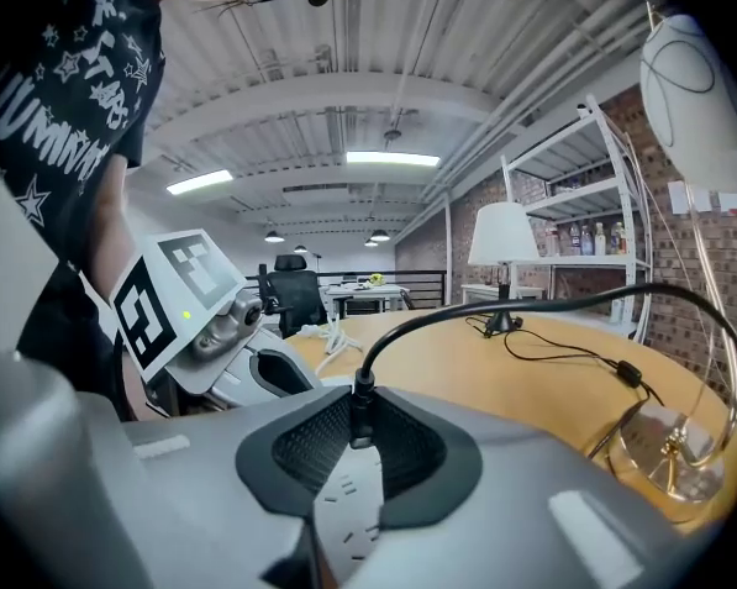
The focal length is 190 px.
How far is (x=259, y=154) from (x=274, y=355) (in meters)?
3.167

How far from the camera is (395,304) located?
2.078 metres

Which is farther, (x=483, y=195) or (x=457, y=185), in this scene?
(x=457, y=185)

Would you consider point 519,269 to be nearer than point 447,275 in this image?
Yes

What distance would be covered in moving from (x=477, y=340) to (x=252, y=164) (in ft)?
11.325

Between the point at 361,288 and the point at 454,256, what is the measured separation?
2141 mm

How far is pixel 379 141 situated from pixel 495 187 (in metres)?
1.641

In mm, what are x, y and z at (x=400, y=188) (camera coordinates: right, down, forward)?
(619, -2056, 3281)

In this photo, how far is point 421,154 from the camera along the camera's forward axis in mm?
1735

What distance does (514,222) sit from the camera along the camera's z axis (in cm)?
38.6

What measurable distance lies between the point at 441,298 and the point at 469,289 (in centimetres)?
149.0

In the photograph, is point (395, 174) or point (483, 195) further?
point (395, 174)

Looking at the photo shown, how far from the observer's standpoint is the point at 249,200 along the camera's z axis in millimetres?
3329

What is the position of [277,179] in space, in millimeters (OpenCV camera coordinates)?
(-1479, -1869, 2559)

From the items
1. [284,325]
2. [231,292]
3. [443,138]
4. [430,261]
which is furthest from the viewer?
[430,261]

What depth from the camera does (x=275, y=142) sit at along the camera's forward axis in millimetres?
1894

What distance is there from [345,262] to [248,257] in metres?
2.495

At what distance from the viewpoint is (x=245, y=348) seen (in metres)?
0.126

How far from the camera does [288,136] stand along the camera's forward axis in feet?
5.991

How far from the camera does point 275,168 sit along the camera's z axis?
2.460 metres

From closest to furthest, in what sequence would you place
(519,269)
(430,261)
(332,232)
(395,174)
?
(519,269) → (395,174) → (430,261) → (332,232)

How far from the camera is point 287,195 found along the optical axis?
9.824ft

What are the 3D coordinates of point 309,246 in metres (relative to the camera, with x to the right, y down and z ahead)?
(-1.555, -1.269, 4.669)
